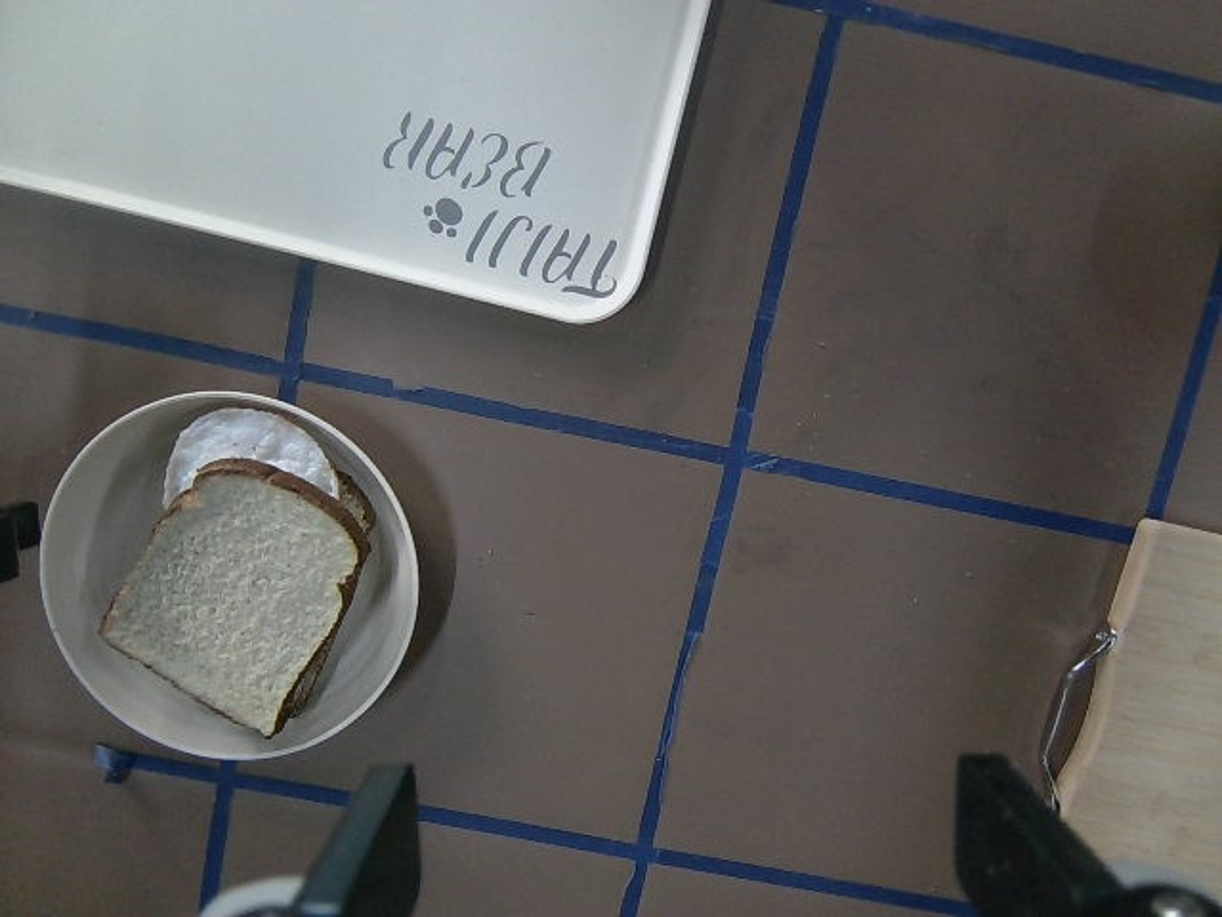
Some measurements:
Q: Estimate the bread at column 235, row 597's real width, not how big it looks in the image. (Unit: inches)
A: 4.1
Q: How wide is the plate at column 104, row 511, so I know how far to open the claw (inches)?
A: 7.8
